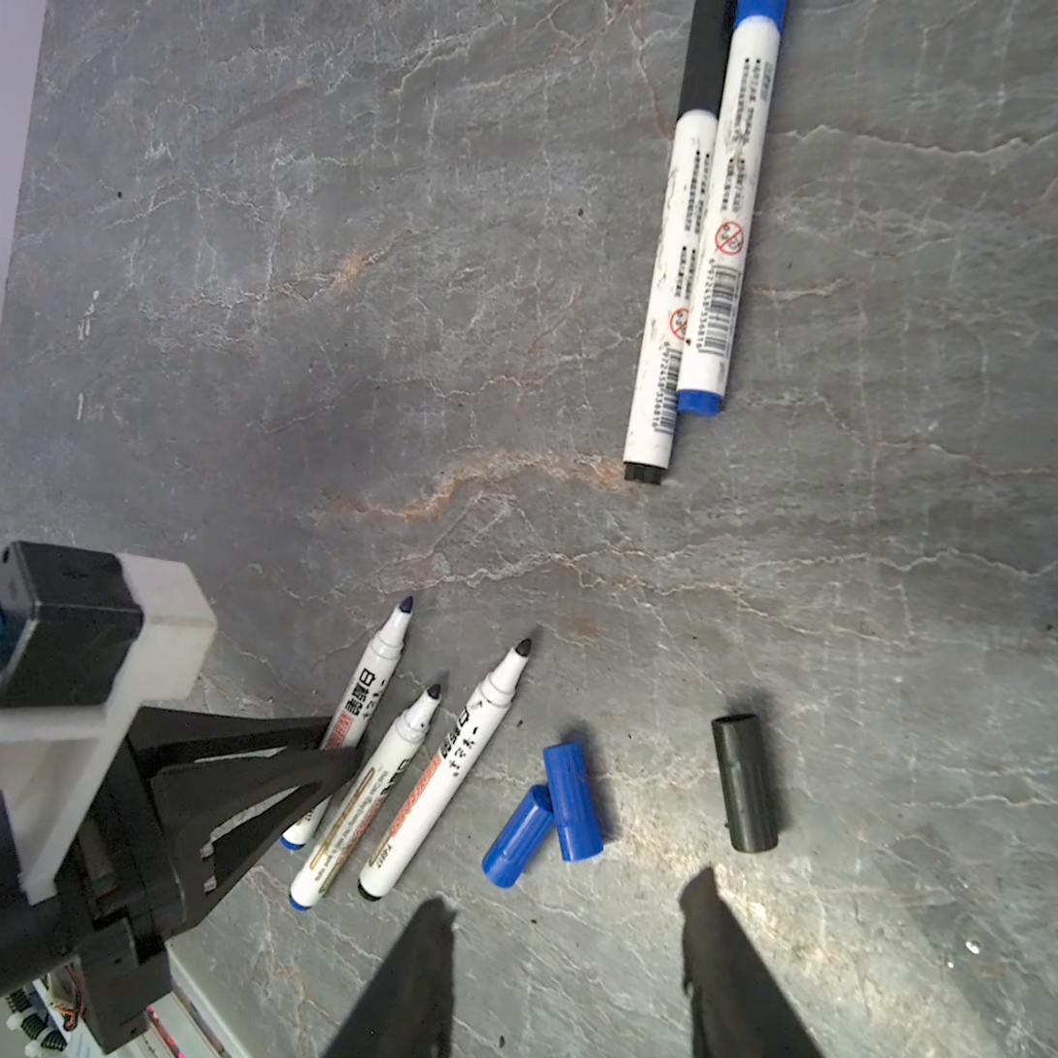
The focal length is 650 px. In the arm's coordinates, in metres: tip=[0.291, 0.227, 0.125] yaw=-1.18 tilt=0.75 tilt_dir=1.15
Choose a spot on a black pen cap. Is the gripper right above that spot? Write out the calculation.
Black pen cap: pixel (744, 784)
Where the gripper would land: (763, 771)
Gap right in the image ≈ -0.005 m
Gap up in the image ≈ -0.003 m
Image right, in the arm's axes = (cos(yaw), sin(yaw)) = (cos(-1.18), sin(-1.18)) = (0.381, -0.925)
Image up, in the arm's axes = (-sin(yaw), cos(yaw)) = (0.925, 0.381)
Move = gap right × image right + gap up × image up = -0.005 × (0.381, -0.925) + (-0.003) × (0.925, 0.381) = (-0.005, 0.003) m
Goal = tip + move = (0.291, 0.227) + (-0.005, 0.003) = (0.286, 0.230) m
Distance to move = √((-0.005)² + 0.003²) = 0.006 m
Lined up (within 0.02 m)? 0.006 < 0.02, so yes
